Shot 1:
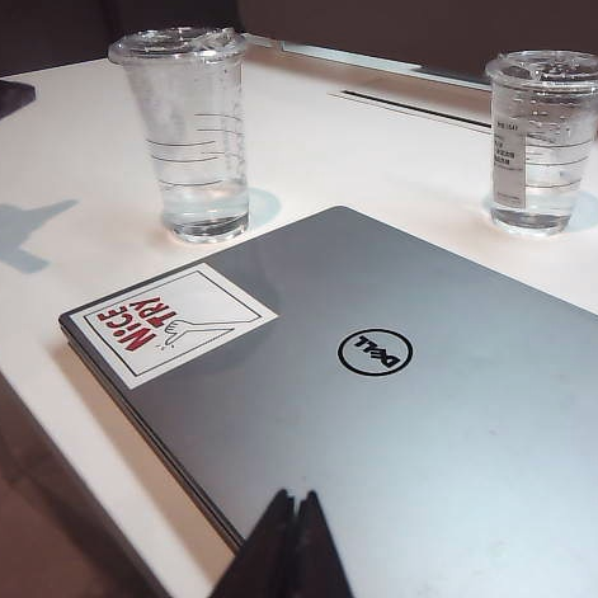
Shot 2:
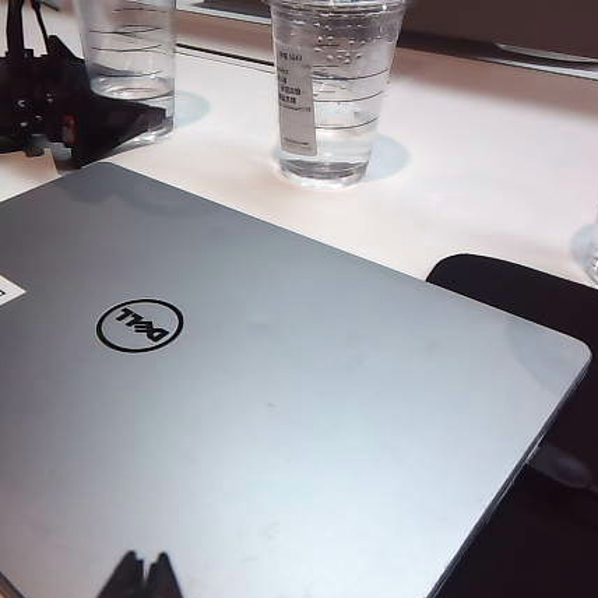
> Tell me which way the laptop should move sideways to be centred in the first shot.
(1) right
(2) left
2
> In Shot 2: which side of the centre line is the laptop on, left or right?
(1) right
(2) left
2
